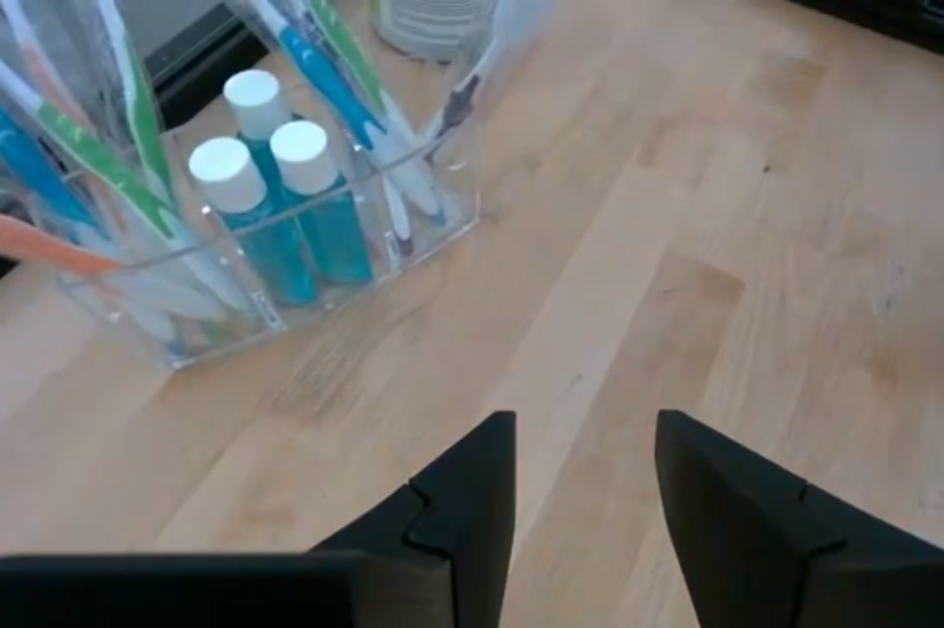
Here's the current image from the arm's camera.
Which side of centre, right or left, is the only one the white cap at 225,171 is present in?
Left.
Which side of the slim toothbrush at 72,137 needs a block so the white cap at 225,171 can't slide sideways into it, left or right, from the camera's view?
Right.
